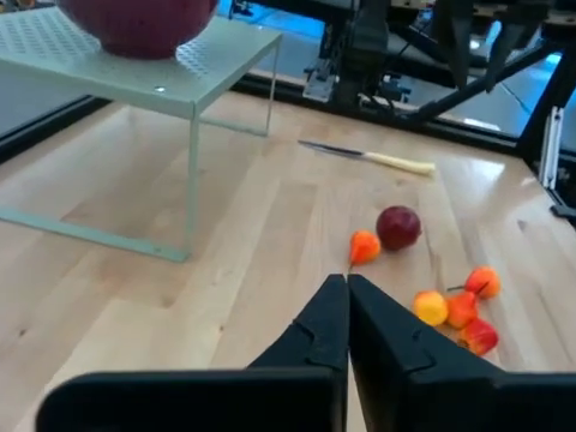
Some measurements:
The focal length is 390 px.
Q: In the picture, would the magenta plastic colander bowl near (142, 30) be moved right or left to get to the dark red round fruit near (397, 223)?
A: right
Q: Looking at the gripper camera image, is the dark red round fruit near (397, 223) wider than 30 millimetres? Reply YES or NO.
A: YES
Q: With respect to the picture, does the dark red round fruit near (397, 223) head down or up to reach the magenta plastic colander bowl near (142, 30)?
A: up
